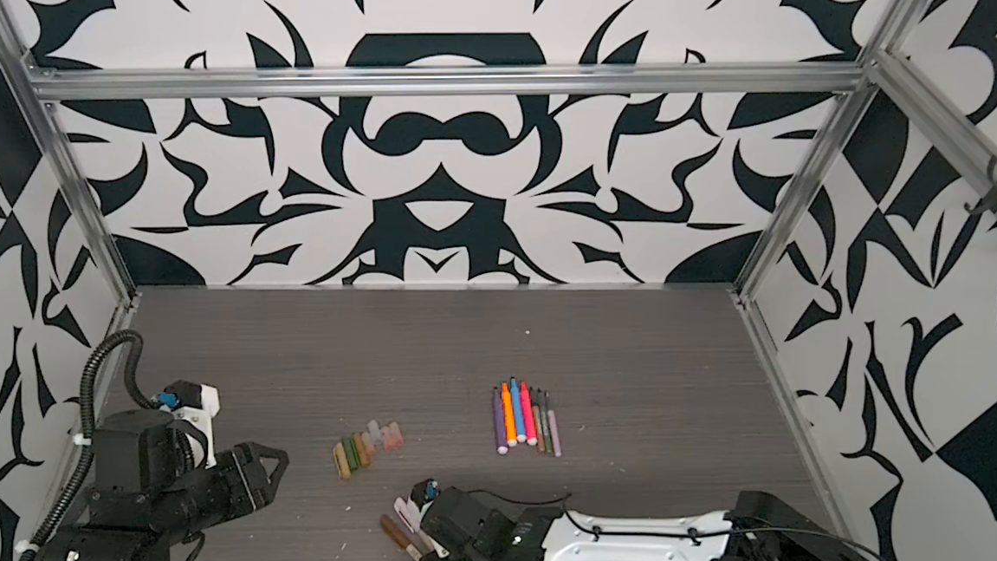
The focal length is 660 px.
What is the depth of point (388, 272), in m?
1.252
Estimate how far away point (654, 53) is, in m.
0.943
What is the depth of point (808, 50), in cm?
93.1
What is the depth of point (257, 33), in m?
0.910
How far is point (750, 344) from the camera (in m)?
1.186
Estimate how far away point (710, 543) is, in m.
0.500
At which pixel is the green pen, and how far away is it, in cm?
(544, 401), 105.9 cm
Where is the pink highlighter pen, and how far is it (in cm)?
(530, 437), 101.8 cm
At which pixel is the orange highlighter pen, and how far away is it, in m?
(508, 433), 1.021 m
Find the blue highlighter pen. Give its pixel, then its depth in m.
(521, 436), 1.019 m
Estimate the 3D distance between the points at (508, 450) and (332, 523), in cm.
28.8
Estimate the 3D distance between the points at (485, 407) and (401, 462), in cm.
16.8
